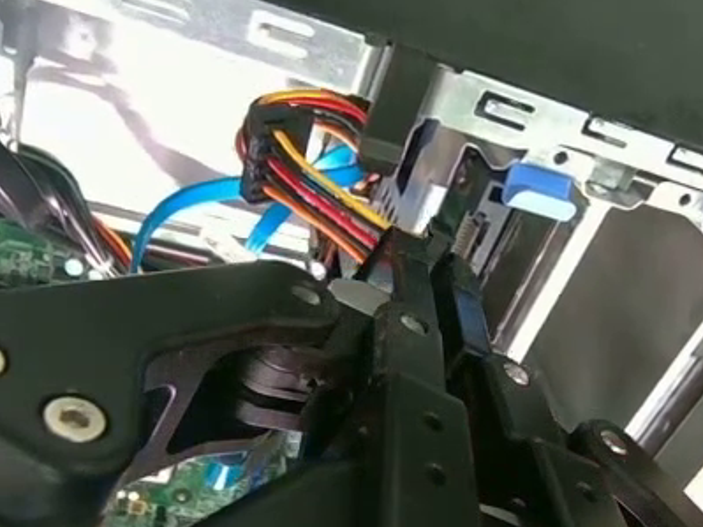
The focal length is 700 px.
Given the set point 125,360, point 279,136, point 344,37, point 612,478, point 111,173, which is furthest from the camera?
point 111,173

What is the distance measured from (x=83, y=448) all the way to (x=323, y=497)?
1.11 inches

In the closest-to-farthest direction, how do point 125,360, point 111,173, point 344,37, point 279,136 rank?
1. point 125,360
2. point 344,37
3. point 279,136
4. point 111,173

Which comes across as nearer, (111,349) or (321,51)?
(111,349)

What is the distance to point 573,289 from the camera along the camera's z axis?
0.285 meters

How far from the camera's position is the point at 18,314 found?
3.24 inches

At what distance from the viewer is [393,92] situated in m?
0.140

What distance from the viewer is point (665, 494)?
107 mm

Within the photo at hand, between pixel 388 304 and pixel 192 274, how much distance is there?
3.6 centimetres

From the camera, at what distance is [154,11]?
0.129m

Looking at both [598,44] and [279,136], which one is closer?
[598,44]

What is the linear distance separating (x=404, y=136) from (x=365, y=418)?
69 millimetres

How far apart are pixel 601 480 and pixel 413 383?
1.20 inches

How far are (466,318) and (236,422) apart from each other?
54mm

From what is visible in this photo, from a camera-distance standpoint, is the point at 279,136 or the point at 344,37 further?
the point at 279,136

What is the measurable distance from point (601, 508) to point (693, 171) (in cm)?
9.4

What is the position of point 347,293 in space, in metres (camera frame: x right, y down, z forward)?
(-0.001, 0.006, 0.130)

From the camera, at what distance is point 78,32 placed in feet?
0.952

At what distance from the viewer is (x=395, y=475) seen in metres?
0.079

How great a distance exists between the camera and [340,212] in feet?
0.537

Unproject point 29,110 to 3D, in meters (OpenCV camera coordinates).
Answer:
(-0.136, -0.064, 0.304)

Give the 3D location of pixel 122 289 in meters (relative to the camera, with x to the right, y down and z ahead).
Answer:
(-0.031, 0.004, 0.095)

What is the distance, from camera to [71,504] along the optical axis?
69 mm
